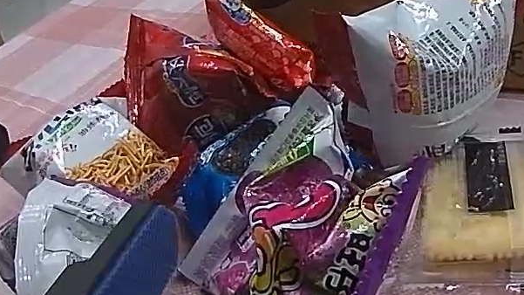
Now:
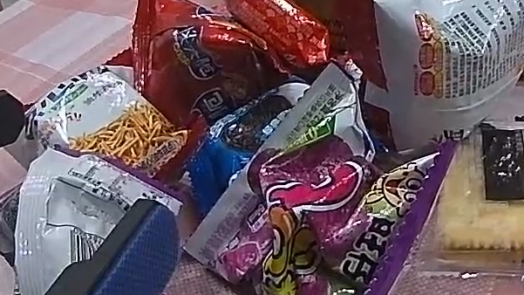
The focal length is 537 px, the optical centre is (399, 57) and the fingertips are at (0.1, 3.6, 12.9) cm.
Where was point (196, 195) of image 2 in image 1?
[190, 218]
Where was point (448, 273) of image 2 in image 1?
[433, 285]
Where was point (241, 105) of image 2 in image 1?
[231, 130]
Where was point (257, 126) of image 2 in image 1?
[246, 149]
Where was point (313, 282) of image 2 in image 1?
out of view
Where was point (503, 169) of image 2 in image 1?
[485, 181]
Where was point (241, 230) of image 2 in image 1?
[232, 251]
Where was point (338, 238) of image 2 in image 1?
[318, 254]
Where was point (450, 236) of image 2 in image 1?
[433, 249]
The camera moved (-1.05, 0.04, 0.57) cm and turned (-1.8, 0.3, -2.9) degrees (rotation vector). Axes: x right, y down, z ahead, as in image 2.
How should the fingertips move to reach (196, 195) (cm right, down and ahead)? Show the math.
Same point in image 1: (190, 218)
Lens distortion: too large to triangulate
Depth: about 22.2 cm
Right of the camera: about -9.1 cm
Down from the camera: about 6.2 cm
From the fingertips = (right, down, depth) - fingertips = (-9.1, 6.2, 22.2) - (0.1, 3.6, 12.9) = (-9.2, 2.6, 9.3) cm
Between the fingers? no
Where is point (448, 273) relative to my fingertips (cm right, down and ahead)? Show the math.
Same point in image 1: (433, 285)
Lens distortion: too large to triangulate
Depth: about 19.5 cm
Right of the camera: about 1.9 cm
Down from the camera: about 8.3 cm
From the fingertips = (right, down, depth) - fingertips = (1.9, 8.3, 19.5) - (0.1, 3.6, 12.9) = (1.8, 4.7, 6.6) cm
Between the fingers? no
